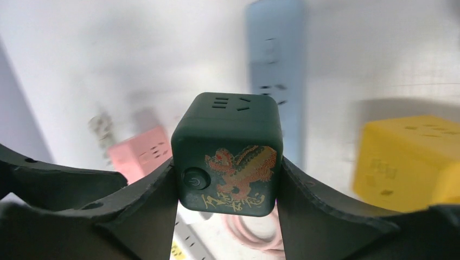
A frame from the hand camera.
Checking the pale blue power strip located at (275, 16) against the yellow cube located at (408, 166), the one nearer my gripper is the yellow cube.
The range from the camera to the dark green cube plug located at (227, 138) is 4.3 in.
